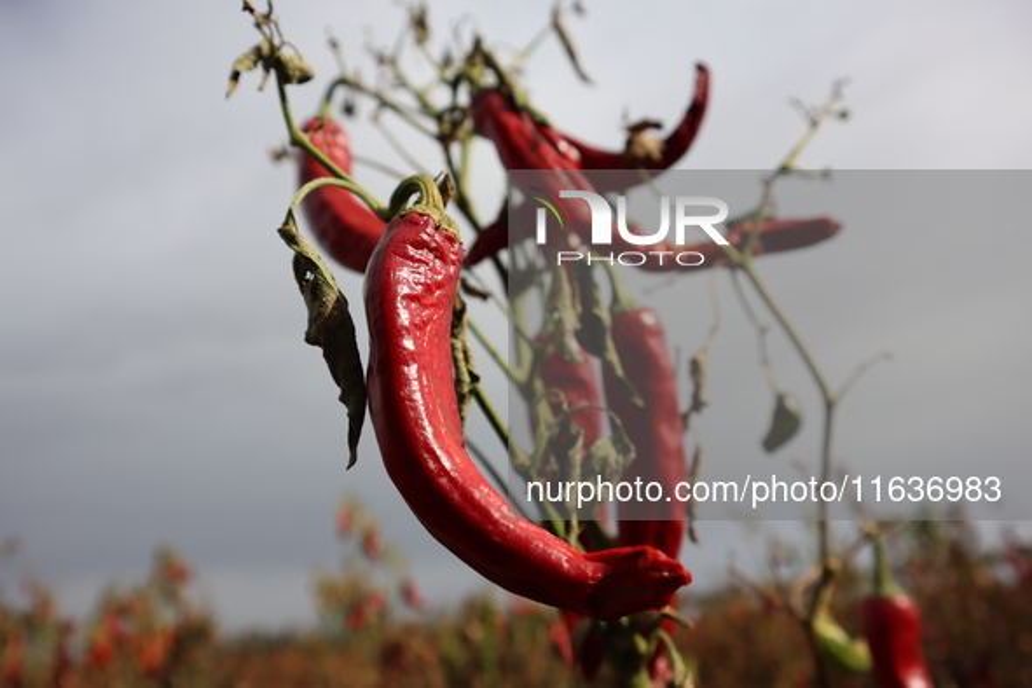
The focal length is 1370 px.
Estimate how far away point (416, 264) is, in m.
0.41
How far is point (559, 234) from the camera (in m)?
0.53
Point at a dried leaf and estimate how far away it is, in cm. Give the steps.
Position in the image: (330, 330)
Endpoints: (294, 227), (353, 465)
Span in pixels = √((353 − 294)² + (465 − 227)²) = 245 px
Actual span ≈ 7.1 cm
Depth = focal length × actual span ÷ span in pixels = 1370 × 7.1 ÷ 245 = 39.7 cm
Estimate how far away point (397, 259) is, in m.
0.41
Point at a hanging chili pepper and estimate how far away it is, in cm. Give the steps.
Position in the image: (439, 435)
Endpoints: (372, 257), (592, 617)
Span in pixels = √((592 − 372)² + (617 − 257)²) = 422 px
Actual span ≈ 11.9 cm
Depth = focal length × actual span ÷ span in pixels = 1370 × 11.9 ÷ 422 = 38.6 cm
